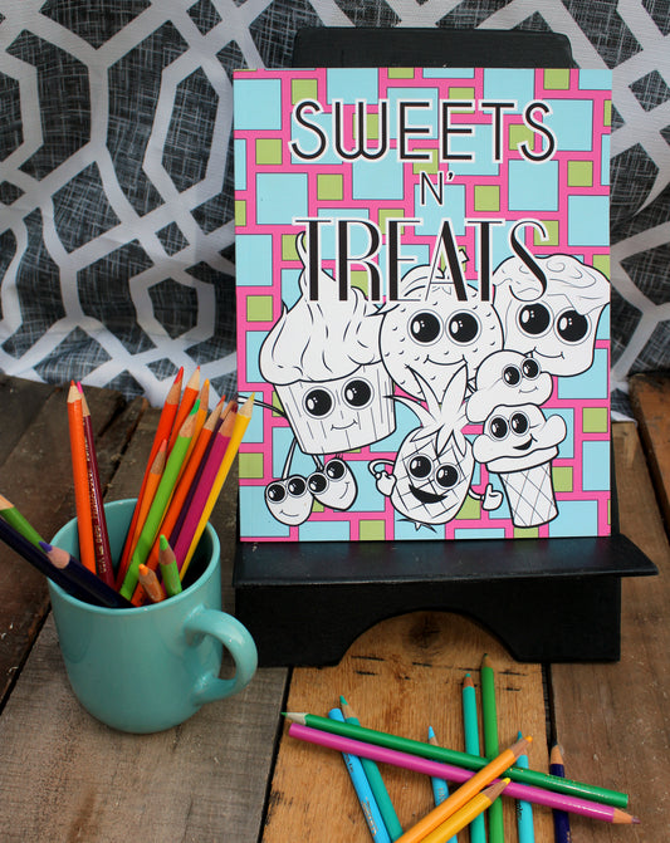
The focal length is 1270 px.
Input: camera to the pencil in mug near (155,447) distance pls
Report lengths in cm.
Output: I'd estimate 67.2 cm.
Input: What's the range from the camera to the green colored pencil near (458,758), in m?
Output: Roughly 0.646 m from the viewpoint.
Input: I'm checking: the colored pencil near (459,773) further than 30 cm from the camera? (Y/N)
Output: Y
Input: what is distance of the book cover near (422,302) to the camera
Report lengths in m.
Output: Somewhere near 0.707 m.
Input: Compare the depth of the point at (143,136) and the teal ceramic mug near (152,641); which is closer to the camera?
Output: The teal ceramic mug near (152,641) is closer to the camera.
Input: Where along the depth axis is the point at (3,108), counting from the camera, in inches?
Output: Around 36.1 in.
